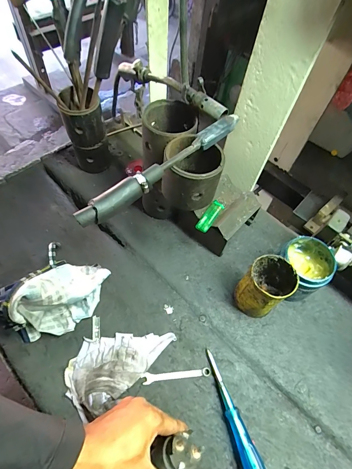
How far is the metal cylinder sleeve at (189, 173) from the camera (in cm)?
43.0
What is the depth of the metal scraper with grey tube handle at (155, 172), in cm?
37.6
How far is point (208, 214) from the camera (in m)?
0.524
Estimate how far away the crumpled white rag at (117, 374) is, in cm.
45.3
